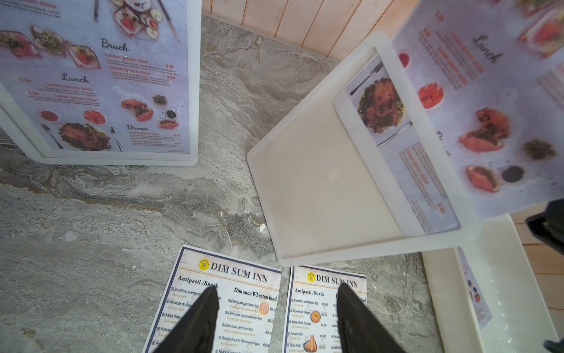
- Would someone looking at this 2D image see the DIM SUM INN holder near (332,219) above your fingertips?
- Yes.
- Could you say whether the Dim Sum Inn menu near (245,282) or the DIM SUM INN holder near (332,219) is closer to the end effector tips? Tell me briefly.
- The DIM SUM INN holder.
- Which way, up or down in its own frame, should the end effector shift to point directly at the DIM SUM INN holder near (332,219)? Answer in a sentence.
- Shift down.
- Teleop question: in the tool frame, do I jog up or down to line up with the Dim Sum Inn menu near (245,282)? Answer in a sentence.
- It's down.
